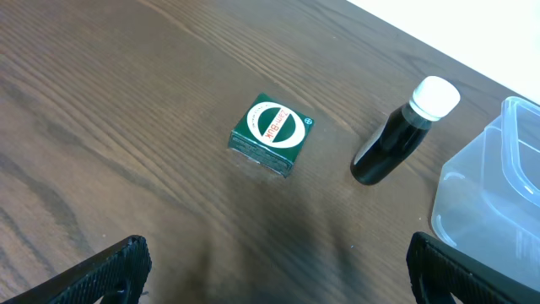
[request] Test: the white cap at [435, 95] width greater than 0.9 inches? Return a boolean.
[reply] true
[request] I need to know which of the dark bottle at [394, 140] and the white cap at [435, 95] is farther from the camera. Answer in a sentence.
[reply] Comparing the dark bottle at [394, 140] with the white cap at [435, 95], the object at greater depth is the dark bottle.
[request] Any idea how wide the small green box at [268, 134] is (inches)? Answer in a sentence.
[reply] Width-wise, the small green box at [268, 134] comes in at 2.4 inches.
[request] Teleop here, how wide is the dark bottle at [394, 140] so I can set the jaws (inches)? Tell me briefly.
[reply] Edge to edge, the dark bottle at [394, 140] spans 1.3 inches.
